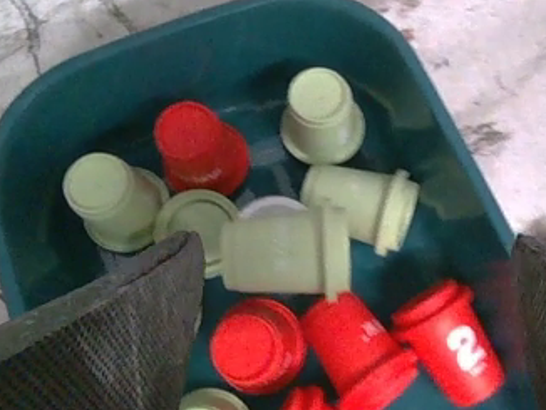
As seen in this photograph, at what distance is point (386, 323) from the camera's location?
27.6 centimetres

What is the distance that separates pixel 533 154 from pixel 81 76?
20.0 centimetres

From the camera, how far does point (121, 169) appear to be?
0.26 meters

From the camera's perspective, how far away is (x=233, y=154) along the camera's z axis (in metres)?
0.28

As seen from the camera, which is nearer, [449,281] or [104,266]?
[449,281]

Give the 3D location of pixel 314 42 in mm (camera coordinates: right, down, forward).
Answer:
(17, -68, 273)

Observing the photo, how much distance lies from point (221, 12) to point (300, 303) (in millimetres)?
123

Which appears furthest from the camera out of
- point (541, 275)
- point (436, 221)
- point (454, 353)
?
point (436, 221)

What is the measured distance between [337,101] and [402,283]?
0.08m

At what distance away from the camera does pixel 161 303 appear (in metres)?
0.12

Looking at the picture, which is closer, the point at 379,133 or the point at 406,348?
the point at 406,348

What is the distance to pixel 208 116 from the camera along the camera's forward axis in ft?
0.85

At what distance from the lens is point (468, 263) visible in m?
0.26

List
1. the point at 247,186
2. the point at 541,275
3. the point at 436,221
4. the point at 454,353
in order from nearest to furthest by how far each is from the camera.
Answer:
the point at 541,275 → the point at 454,353 → the point at 436,221 → the point at 247,186

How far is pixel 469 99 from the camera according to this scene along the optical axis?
0.31 metres

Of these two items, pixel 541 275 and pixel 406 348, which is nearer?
pixel 541 275

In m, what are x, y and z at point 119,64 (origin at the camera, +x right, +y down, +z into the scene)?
(-0.057, -0.053, 0.252)

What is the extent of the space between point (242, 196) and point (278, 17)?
0.266 feet

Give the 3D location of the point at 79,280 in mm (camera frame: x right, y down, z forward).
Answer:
(-77, 30, 279)

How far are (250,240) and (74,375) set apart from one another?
0.450 feet

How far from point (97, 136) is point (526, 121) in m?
0.20

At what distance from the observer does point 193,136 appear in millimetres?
258

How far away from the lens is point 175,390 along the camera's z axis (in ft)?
0.44
